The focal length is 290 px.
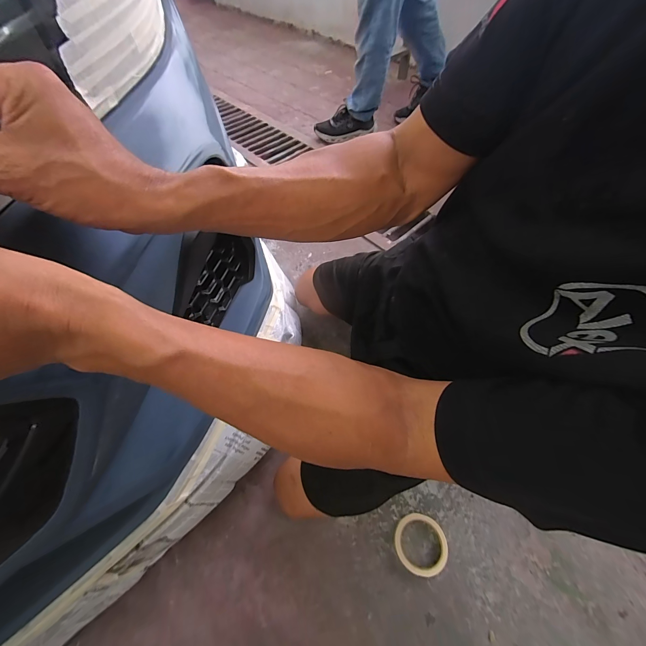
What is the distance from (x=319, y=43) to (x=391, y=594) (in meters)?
2.894

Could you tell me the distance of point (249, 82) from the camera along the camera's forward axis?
1.718 metres

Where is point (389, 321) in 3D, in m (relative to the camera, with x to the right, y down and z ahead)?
(0.112, -0.003, 0.491)

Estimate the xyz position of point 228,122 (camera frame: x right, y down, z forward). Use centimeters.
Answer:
(-47.2, -100.4, 146.0)

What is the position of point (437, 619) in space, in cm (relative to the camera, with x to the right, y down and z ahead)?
(21.4, 55.3, 54.4)

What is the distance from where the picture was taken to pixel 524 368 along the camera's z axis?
193 millimetres

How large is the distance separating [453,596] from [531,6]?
2.672 ft

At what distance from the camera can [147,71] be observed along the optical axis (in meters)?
0.321

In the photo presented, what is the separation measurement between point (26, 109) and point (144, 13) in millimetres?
256

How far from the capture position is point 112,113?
288mm

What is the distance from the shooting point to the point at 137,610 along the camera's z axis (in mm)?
554

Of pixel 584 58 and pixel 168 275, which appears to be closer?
pixel 584 58

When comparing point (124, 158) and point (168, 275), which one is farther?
point (168, 275)

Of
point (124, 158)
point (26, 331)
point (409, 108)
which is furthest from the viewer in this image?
point (409, 108)

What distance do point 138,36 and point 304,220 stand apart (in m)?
0.273

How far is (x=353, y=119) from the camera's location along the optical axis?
4.188 ft

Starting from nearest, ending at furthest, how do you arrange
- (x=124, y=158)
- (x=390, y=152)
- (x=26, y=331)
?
(x=26, y=331), (x=124, y=158), (x=390, y=152)

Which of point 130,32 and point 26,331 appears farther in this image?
point 130,32

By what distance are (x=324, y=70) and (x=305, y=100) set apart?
46.8 cm

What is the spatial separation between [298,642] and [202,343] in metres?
0.661

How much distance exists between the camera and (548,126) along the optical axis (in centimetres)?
18.2

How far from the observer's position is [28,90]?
0.538ft

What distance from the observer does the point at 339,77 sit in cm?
174.0
